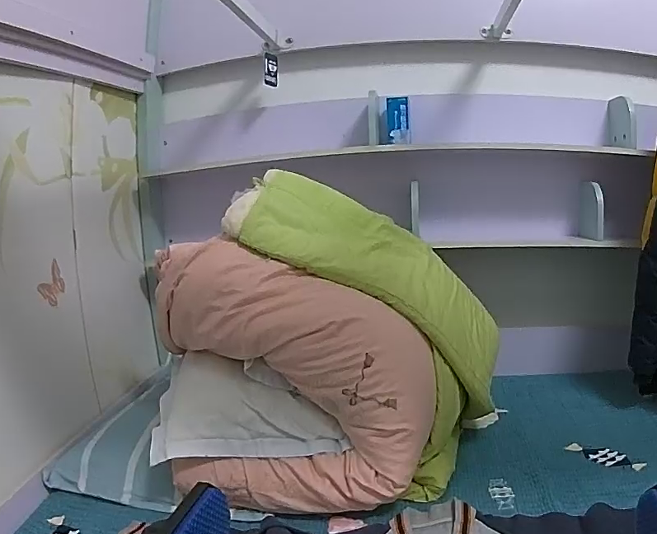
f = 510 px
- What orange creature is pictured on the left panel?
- Butterfly
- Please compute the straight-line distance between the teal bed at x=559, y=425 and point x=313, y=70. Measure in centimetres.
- About 107.5 centimetres.
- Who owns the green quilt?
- Can't tell from the photo
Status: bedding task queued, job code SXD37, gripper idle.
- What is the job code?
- The job code is SXD37.
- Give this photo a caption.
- Folded bedding is piled on a bed beneath wall-mounted shelves.
